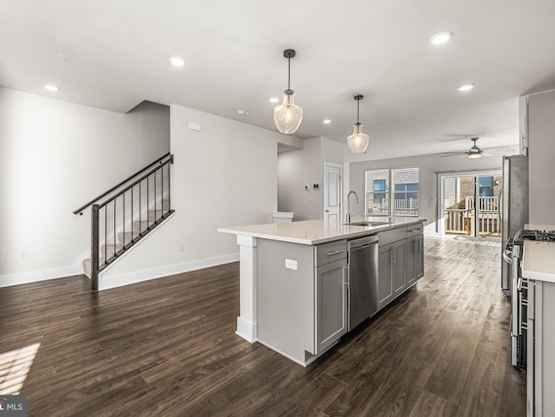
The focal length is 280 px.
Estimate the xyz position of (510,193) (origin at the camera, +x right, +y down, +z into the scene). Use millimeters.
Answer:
(2993, -187, 3704)

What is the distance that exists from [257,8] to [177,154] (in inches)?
109

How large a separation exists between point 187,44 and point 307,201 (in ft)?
15.4

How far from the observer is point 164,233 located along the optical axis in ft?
14.2

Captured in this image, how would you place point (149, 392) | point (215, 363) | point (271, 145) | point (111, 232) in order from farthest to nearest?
1. point (271, 145)
2. point (111, 232)
3. point (215, 363)
4. point (149, 392)

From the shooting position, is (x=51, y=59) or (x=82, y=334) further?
(x=51, y=59)

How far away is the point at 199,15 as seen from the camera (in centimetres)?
227

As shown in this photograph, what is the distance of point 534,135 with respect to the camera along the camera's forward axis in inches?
148

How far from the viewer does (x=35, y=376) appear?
1.82 meters

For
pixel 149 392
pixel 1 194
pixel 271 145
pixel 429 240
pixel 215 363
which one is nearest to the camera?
pixel 149 392

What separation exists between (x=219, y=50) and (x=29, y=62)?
7.10ft

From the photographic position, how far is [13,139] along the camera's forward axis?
151 inches

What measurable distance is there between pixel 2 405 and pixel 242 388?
1338mm

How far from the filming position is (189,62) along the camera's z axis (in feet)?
9.99

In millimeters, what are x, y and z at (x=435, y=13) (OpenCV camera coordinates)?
(1247, -1542, 2265)

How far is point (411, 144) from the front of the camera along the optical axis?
762 centimetres

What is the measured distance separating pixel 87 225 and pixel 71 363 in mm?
3117

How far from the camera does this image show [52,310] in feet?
9.65

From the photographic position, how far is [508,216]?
146 inches

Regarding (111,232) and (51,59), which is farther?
(111,232)

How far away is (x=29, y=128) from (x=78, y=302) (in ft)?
8.80

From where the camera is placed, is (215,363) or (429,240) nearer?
(215,363)

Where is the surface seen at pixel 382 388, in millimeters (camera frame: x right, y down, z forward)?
(650, 1112, 1764)
